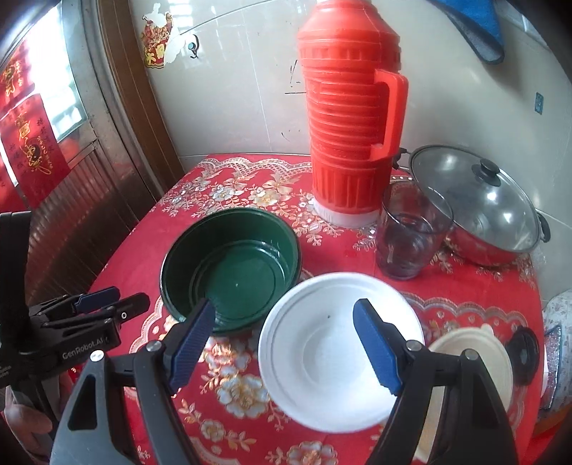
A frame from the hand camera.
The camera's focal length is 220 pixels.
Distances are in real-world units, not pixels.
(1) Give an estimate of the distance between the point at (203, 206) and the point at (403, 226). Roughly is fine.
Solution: A straight line from the point at (203, 206) to the point at (403, 226) would be 15 inches long.
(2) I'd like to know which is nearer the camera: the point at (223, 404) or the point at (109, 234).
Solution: Looking at the point at (223, 404) and the point at (109, 234), the camera sits closer to the point at (223, 404).
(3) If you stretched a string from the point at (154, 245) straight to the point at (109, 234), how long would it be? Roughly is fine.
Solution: The point at (109, 234) lies at a distance from the point at (154, 245) of about 13 inches.
